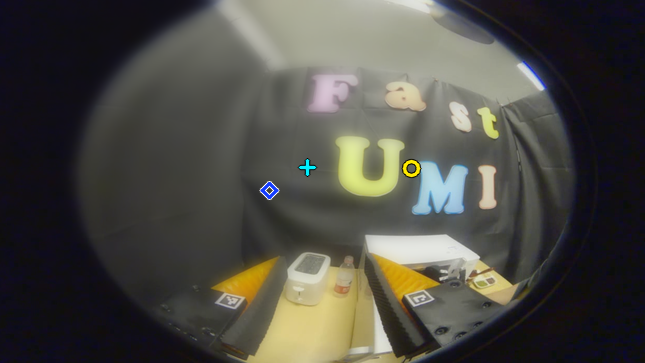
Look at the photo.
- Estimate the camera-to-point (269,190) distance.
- Approximately 32.9in.
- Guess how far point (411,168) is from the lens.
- Approximately 30.7in.
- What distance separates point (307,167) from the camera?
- Approximately 33.0in.
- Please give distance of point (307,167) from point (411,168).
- Approximately 21.2in.
